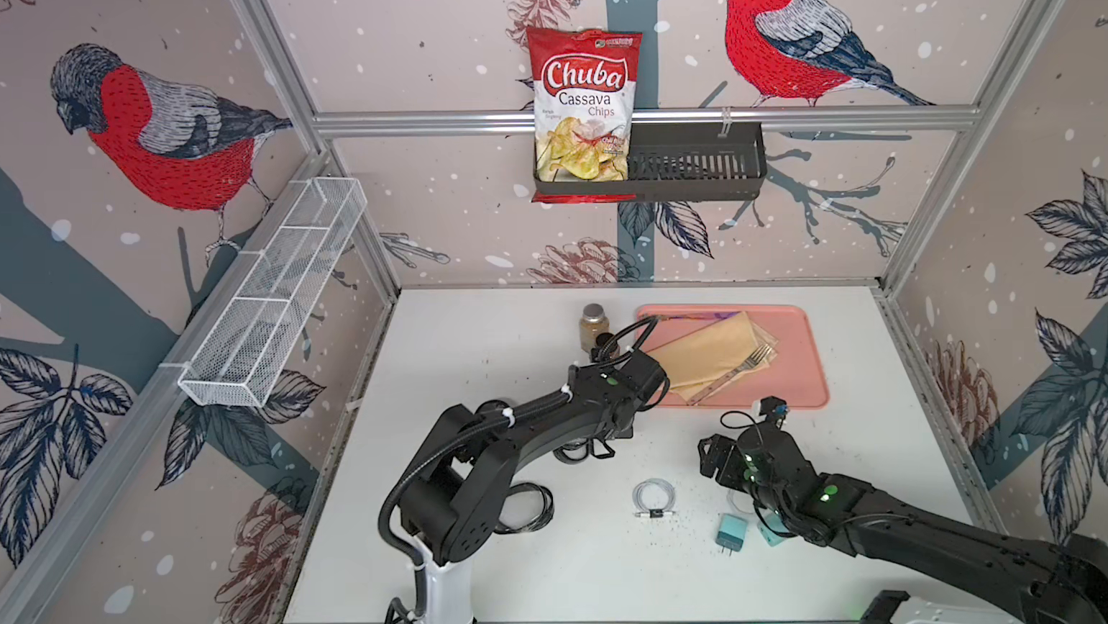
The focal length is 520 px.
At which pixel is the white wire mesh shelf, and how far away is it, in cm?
(236, 365), 70.1 cm
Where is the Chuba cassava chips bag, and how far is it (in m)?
(583, 94), 0.839 m
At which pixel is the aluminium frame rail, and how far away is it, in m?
(327, 123), 0.931 m
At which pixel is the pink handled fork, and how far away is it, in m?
(764, 352), 1.076 m
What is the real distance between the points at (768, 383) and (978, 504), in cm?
40.9
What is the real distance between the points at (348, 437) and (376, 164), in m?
0.536
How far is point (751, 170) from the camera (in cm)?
94.3
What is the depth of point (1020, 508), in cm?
88.4
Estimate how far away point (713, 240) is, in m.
1.194
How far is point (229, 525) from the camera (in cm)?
77.3
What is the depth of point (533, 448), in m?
0.555
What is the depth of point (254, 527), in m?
0.815
